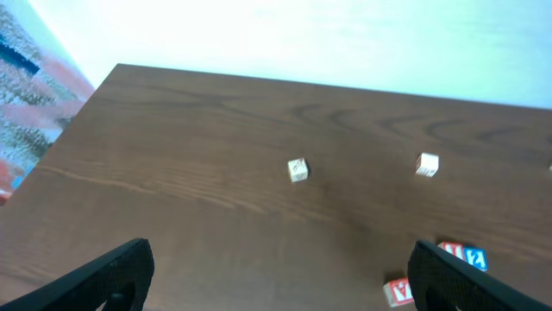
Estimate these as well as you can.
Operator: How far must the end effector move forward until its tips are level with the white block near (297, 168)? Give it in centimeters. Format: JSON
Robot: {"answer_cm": 38.8}
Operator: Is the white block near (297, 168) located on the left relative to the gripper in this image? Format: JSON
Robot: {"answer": false}
